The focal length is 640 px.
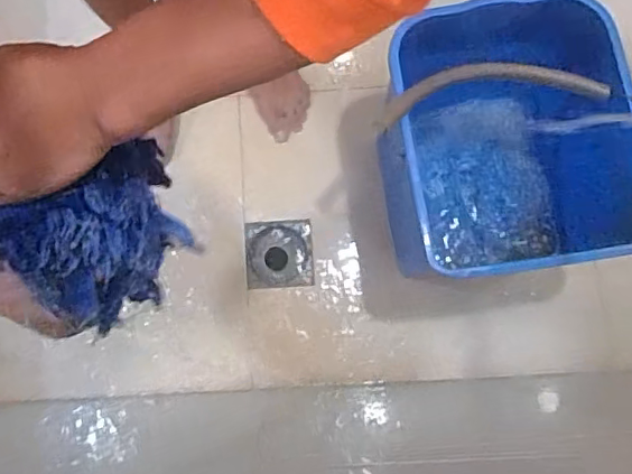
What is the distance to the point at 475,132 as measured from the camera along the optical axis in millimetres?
1114

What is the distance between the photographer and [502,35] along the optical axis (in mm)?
926

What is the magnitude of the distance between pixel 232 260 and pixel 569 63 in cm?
60.7

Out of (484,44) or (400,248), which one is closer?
(484,44)

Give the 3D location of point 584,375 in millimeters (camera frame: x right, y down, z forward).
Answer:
(426, 218, 1098)

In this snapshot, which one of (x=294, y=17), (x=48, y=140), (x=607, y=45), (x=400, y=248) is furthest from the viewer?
(x=400, y=248)

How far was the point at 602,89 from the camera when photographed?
87.3 centimetres

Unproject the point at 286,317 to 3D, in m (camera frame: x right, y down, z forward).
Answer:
(-0.053, 0.134, 1.098)

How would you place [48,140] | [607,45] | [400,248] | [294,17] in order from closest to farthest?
1. [294,17]
2. [48,140]
3. [607,45]
4. [400,248]

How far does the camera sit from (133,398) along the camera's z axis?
104.7cm

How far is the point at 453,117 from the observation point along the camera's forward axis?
111.8cm

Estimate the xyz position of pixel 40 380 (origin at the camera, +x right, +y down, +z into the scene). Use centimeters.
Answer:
(-44.0, 22.7, 100.4)

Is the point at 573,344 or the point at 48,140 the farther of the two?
the point at 573,344

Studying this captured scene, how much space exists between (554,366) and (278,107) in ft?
2.08

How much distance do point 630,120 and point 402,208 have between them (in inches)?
12.90

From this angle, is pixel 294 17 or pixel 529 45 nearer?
pixel 294 17

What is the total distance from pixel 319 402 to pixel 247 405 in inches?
4.71

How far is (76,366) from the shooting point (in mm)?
1027

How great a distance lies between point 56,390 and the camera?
1.01m

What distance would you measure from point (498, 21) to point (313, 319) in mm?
555

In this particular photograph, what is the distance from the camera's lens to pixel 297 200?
1.13 metres

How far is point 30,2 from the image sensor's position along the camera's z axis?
1.16m

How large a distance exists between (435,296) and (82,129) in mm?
830
